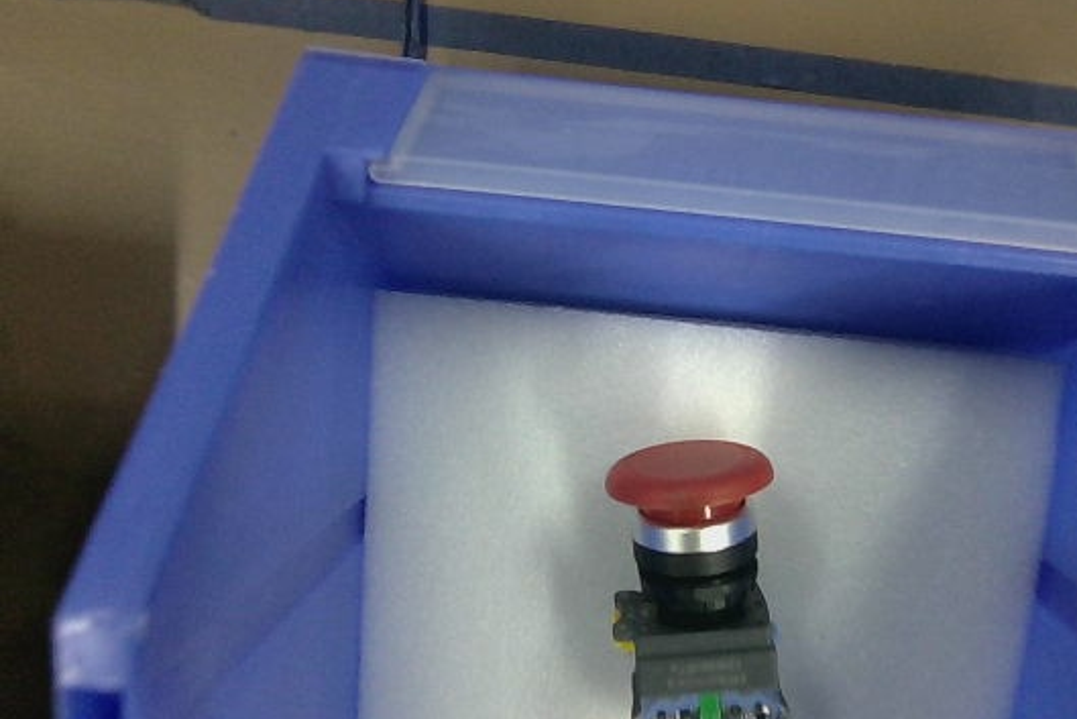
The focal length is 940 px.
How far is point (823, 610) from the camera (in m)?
0.247
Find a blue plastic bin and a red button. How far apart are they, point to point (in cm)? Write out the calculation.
Blue plastic bin: pixel (206, 632), depth ~ 15.4 cm
Red button: pixel (685, 483), depth ~ 20.6 cm
Offset across the image ~ 8.2 cm
Depth offset = 20.6 - 15.4 = 5.2 cm
Total distance = sqrt(offset across the image**2 + depth offset**2) = sqrt(8.2**2 + 5.2**2) = 9.7 cm
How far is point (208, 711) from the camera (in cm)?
15.8
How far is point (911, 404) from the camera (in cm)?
23.9
